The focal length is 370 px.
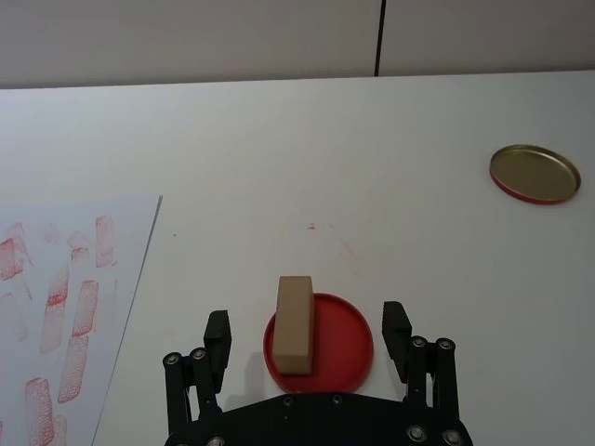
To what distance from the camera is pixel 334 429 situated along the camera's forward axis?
0.102 metres

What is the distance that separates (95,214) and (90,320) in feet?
0.306

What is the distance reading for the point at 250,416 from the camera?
109 mm

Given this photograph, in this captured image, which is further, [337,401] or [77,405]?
[77,405]

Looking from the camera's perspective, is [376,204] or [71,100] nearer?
[376,204]

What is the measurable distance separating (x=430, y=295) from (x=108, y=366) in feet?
0.679

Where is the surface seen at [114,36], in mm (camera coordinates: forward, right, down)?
(374, -188, -193)

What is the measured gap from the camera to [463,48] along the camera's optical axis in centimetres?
35.9

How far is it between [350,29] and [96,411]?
0.369 metres

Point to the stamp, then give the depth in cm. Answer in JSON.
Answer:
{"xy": [294, 323], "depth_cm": 18.7}

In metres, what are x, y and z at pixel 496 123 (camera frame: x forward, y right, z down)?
(0.323, 0.178, -0.089)

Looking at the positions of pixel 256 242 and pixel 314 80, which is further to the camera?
pixel 314 80

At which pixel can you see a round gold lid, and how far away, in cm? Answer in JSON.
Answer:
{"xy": [535, 173], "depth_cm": 28.3}

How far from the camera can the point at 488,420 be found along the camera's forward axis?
0.622 feet

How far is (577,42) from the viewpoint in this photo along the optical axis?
0.348 meters

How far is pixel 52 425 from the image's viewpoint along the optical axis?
205 millimetres

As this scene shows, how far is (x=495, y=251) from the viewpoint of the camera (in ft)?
0.822

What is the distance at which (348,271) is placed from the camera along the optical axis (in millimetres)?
250

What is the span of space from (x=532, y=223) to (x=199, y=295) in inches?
9.47
